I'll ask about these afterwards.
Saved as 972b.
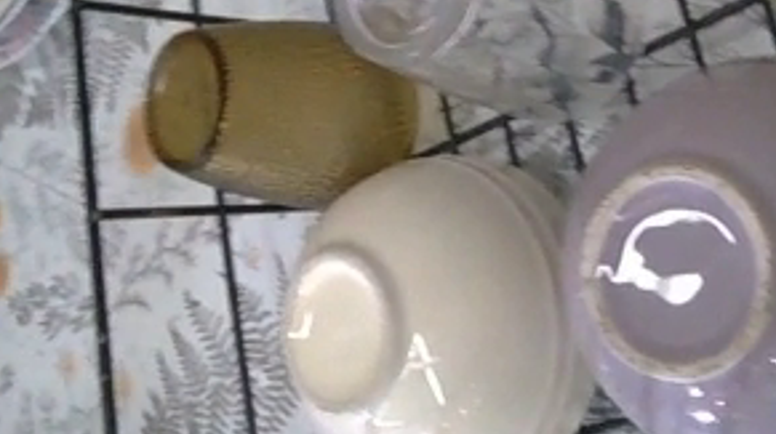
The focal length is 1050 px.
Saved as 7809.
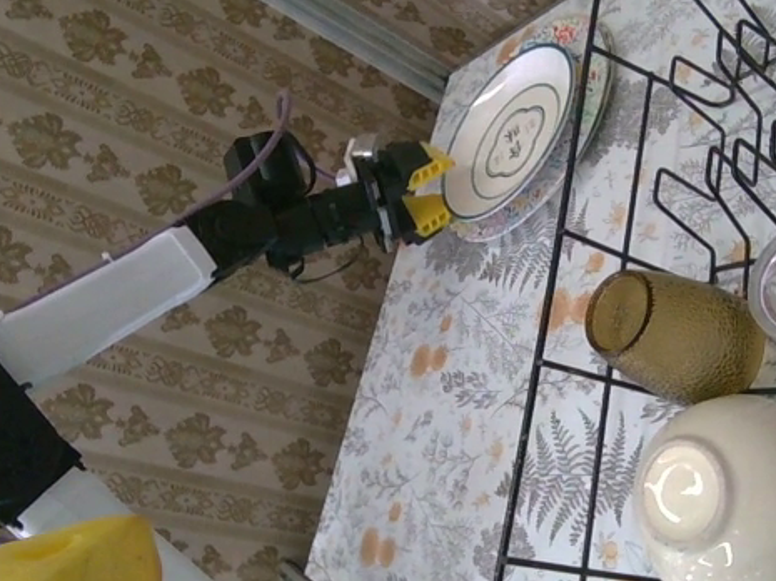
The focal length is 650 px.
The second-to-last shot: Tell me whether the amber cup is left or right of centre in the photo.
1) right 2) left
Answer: 2) left
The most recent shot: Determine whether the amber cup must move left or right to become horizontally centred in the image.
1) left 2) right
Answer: 1) left
